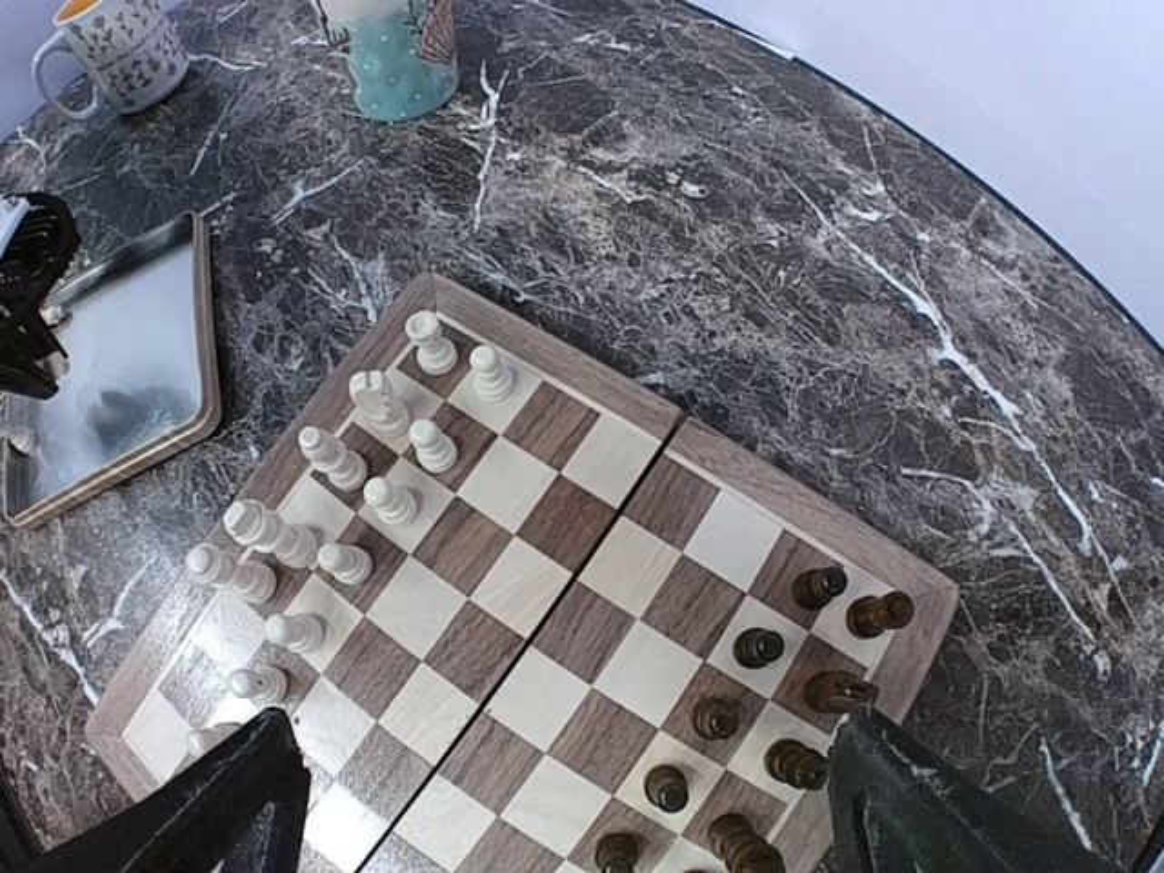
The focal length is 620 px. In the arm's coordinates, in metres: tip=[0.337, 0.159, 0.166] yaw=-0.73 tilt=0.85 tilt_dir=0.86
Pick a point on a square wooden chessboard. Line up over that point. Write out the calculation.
Square wooden chessboard: pixel (486, 704)
Where the gripper would land: (578, 718)
Offset right in the picture ≈ -0.034 m
Offset up in the picture ≈ 0.005 m
Picture right, in the arm's axes = (cos(yaw), sin(yaw)) = (cos(-0.73), sin(-0.73)) = (0.745, -0.667)
Picture up, in the arm's axes = (-sin(yaw), cos(yaw)) = (0.667, 0.745)
Move = offset right * picture right + offset up * picture up = -0.034 * (0.745, -0.667) + 0.005 * (0.667, 0.745) = (-0.022, 0.026) m
Goal = tip + move = (0.337, 0.159) + (-0.022, 0.026) = (0.315, 0.185) m
Length of the move = sqrt((-0.022)^2 + 0.026^2) = 0.034 m
Lined up to begin with (within 0.02 m)? 0.034 >= 0.02, so no
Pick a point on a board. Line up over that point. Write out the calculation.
Board: pixel (704, 553)
Where the gripper would land: (578, 718)
Offset right in the picture ≈ 0.049 m
Offset up in the picture ≈ 0.062 m
Picture right, in the arm's axes = (cos(yaw), sin(yaw)) = (cos(-0.73), sin(-0.73)) = (0.745, -0.667)
Picture up, in the arm's axes = (-sin(yaw), cos(yaw)) = (0.667, 0.745)
Move = offset right * picture right + offset up * picture up = 0.049 * (0.745, -0.667) + 0.062 * (0.667, 0.745) = (0.078, 0.014) m
Goal = tip + move = (0.337, 0.159) + (0.078, 0.014) = (0.415, 0.173) m
Length of the move = sqrt(0.078^2 + 0.014^2) = 0.079 m
Lined up to begin with (within 0.02 m)? 0.079 >= 0.02, so no
